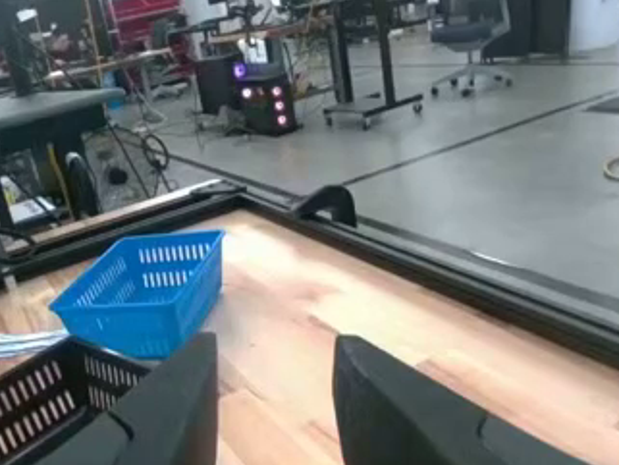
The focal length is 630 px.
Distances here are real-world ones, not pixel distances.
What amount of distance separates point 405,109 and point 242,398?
15.768 feet

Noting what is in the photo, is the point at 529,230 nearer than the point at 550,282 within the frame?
No

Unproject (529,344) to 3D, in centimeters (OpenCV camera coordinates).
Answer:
(14.8, 7.7, 45.3)

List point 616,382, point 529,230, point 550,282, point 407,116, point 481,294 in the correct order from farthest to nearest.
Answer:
point 407,116 > point 529,230 > point 550,282 > point 481,294 > point 616,382

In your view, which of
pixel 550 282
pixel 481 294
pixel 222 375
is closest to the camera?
pixel 222 375

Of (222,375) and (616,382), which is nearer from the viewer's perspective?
(616,382)

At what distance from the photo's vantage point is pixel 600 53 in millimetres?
5648

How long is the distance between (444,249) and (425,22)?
3795mm

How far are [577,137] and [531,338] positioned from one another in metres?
3.59

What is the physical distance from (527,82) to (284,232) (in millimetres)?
4977

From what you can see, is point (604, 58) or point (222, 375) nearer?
point (222, 375)

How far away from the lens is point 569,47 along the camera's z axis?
18.534 feet

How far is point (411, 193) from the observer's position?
3317 mm

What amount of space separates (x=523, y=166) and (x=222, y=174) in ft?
6.04

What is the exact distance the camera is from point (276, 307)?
552mm

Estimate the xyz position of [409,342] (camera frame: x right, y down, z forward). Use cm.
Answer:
(7.1, 8.1, 47.3)

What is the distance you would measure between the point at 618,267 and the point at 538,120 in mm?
2073

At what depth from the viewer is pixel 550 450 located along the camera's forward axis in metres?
0.07

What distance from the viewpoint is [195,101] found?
5.50 metres

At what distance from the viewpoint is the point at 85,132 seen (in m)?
1.17

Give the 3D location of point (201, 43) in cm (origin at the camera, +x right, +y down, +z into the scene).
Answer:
(-88.9, -153.4, 504.9)

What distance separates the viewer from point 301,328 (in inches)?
20.09

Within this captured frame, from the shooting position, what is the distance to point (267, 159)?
431.4cm
